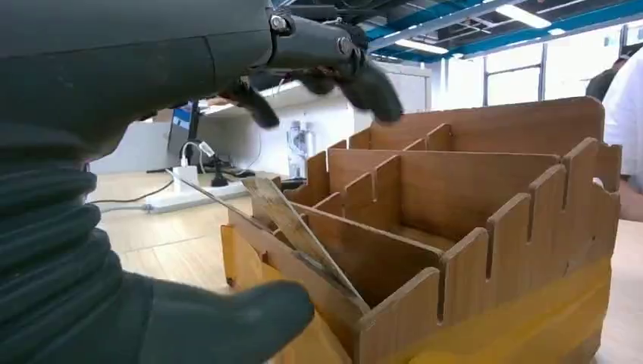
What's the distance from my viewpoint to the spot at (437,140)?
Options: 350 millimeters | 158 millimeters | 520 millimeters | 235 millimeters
235 millimeters

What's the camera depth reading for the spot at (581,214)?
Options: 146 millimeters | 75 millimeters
146 millimeters

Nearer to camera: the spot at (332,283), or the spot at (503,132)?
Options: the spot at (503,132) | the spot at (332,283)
the spot at (332,283)

